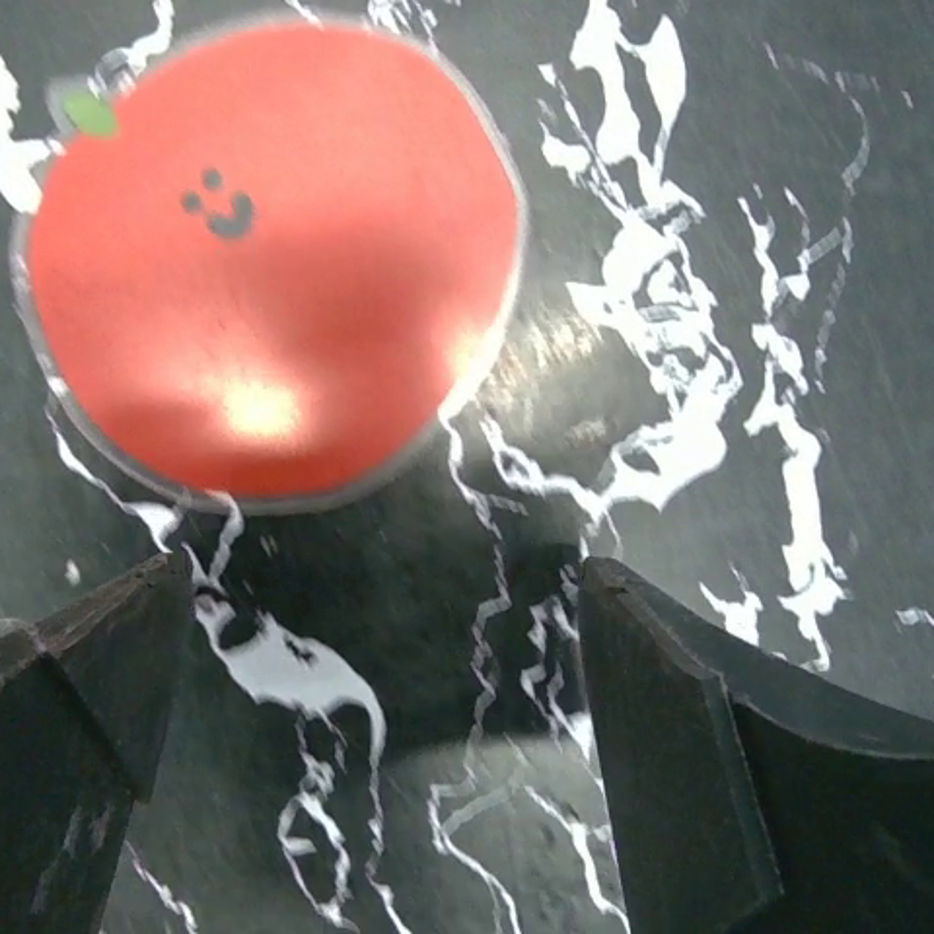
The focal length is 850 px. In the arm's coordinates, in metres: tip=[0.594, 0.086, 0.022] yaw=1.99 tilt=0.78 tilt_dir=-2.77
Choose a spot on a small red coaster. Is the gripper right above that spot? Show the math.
Small red coaster: pixel (273, 263)
Where the gripper would land: (379, 568)
Error right in the picture ≈ -0.017 m
Error up in the picture ≈ 0.055 m
Picture right, in the arm's axes = (cos(yaw), sin(yaw)) = (cos(1.99), sin(1.99)) = (-0.407, 0.913)
Picture up, in the arm's axes = (-sin(yaw), cos(yaw)) = (-0.913, -0.407)
Move = error right × picture right + error up × picture up = -0.017 × (-0.407, 0.913) + 0.055 × (-0.913, -0.407) = (-0.043, -0.038) m
New position = tip + move = (0.594, 0.086) + (-0.043, -0.038) = (0.551, 0.048) m
Length of the move = √((-0.043)² + (-0.038)²) = 0.057 m
Lined up (within 0.02 m)? 0.057 ≥ 0.02, so no
